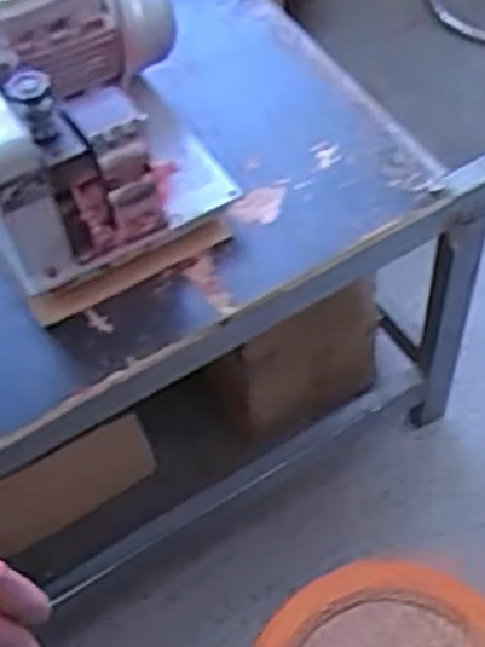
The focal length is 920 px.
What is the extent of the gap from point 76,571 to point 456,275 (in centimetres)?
70.4

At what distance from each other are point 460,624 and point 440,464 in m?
0.531

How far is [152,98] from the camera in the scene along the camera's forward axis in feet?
3.787

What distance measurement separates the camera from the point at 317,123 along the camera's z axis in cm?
115.0

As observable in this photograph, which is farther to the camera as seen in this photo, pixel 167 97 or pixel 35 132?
pixel 167 97

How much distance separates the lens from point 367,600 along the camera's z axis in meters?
0.973

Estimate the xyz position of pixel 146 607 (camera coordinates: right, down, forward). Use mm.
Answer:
(-143, 424, 1351)

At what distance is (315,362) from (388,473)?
0.245m

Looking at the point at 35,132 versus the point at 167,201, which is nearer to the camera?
the point at 35,132

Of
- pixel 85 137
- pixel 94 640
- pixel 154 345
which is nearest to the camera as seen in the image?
pixel 85 137

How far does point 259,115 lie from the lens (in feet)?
3.876

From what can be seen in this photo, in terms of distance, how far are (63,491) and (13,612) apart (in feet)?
3.033

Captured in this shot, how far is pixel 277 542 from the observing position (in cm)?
135.3

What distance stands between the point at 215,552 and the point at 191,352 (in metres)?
0.479

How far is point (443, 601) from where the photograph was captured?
3.148ft

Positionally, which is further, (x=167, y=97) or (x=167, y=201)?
(x=167, y=97)

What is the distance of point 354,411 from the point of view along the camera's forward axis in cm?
136.2

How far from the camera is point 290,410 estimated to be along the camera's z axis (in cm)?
150.8

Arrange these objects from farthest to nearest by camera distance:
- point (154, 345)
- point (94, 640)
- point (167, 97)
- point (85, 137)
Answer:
point (94, 640) > point (167, 97) > point (154, 345) > point (85, 137)

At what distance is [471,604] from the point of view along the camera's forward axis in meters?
0.955

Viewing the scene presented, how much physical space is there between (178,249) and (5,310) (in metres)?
0.192

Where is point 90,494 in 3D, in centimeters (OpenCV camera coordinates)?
(-23.5, 26.6, 143.4)

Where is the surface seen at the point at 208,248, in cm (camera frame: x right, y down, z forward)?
(-3.6, -8.1, 104.3)
